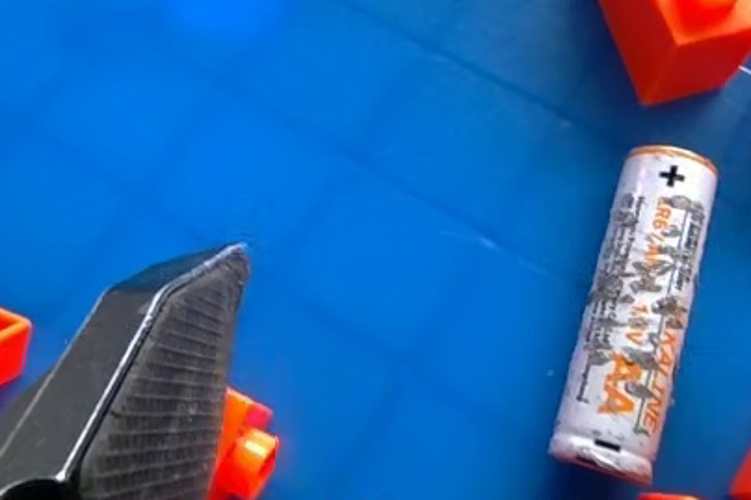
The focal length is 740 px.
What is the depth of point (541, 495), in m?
0.118
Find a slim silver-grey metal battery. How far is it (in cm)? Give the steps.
Location: (632, 311)
Opposite edges: (598, 468), (678, 149)
Size in the image = √((678 − 598)² + (468 − 149)²) = 329 px
Real size ≈ 5.4 cm
Depth = focal length × real size / size in the image = 740 × 5.4 / 329 = 12.1 cm
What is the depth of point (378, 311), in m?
0.131
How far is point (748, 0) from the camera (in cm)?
12.4
